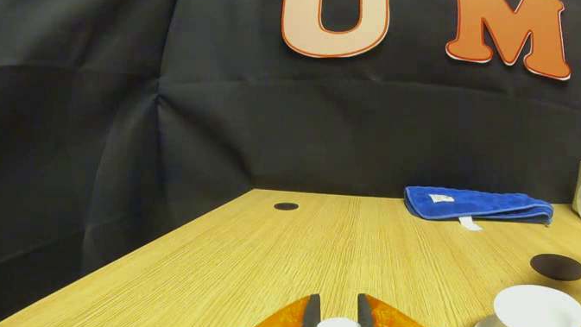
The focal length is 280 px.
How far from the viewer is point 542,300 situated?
12.5 cm

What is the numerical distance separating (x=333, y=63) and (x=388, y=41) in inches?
5.70

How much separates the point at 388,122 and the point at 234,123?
15.19 inches

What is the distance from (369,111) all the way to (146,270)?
0.579 m

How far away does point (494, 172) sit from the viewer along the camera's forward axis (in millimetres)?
556

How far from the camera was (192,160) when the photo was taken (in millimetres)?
711

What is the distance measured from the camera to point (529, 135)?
0.495 meters

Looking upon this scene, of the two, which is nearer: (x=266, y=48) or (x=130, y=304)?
(x=130, y=304)

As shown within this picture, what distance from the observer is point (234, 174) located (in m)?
0.743

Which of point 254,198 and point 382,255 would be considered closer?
point 382,255

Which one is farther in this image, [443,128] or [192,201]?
[192,201]

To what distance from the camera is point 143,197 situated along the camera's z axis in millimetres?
625

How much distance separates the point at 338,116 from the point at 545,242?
1.833ft

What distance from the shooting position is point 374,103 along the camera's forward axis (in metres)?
0.619

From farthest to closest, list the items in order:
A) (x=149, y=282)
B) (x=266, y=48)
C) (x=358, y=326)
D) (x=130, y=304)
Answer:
(x=266, y=48) → (x=149, y=282) → (x=130, y=304) → (x=358, y=326)

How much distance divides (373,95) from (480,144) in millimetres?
298

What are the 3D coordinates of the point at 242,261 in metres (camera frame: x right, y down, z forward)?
(-0.070, 0.149, 0.350)

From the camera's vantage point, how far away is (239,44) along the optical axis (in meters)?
0.650

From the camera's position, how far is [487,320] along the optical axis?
0.555 feet

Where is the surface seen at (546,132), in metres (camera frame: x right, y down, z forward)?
(0.637, -0.109, 0.473)

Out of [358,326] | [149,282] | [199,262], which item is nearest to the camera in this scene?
[358,326]

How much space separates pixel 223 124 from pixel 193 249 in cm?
41.7

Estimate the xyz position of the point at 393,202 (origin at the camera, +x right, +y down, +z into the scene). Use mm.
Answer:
(257, 110, 654)
